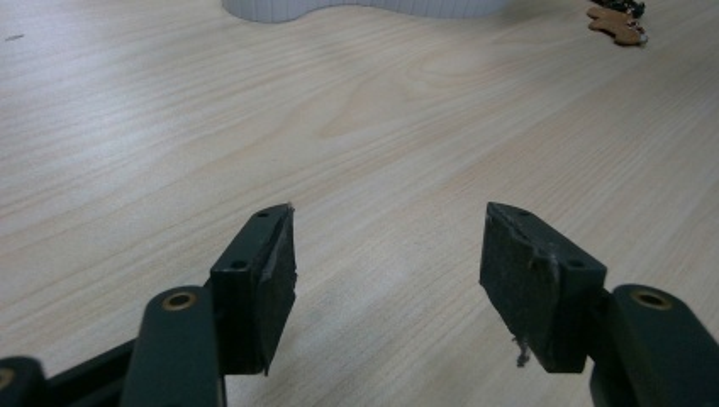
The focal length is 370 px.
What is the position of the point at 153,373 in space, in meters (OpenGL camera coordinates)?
(-0.028, -0.023, -0.050)

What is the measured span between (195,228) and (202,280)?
0.022m

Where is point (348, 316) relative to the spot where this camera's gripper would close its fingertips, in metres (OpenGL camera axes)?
(-0.013, -0.030, -0.008)

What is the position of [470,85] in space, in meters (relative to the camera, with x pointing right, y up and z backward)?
(0.066, 0.070, -0.218)

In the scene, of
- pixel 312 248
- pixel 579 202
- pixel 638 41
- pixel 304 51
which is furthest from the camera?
pixel 638 41

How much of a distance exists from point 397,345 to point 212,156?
10.8 centimetres

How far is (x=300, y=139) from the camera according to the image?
171mm

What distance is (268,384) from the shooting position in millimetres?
106

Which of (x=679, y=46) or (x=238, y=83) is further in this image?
(x=679, y=46)

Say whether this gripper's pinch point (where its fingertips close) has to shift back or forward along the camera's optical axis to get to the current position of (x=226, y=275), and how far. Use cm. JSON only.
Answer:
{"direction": "back", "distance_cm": 4.7}

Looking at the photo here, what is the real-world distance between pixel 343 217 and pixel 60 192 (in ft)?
0.351

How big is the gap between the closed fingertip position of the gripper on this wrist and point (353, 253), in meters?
0.028

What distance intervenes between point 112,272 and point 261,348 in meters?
0.081

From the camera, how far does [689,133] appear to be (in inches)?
8.51

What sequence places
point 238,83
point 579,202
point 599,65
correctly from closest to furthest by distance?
point 579,202
point 238,83
point 599,65

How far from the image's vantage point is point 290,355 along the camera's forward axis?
0.366 ft

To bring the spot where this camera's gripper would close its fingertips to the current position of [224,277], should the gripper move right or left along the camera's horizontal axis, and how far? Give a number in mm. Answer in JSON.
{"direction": "left", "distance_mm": 34}

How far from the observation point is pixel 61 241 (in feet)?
0.410

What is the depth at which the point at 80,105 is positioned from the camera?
0.168 m

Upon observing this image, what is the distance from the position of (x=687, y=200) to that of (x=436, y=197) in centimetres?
12.9

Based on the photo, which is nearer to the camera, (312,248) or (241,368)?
(241,368)

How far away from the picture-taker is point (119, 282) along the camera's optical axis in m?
0.119

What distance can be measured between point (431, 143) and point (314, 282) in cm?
9.3

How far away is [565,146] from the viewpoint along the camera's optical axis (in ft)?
0.633

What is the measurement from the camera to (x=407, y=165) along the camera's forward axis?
16.9 centimetres

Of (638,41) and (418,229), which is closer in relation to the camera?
(418,229)

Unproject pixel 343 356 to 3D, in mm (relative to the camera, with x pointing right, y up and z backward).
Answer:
(-5, -47, -113)
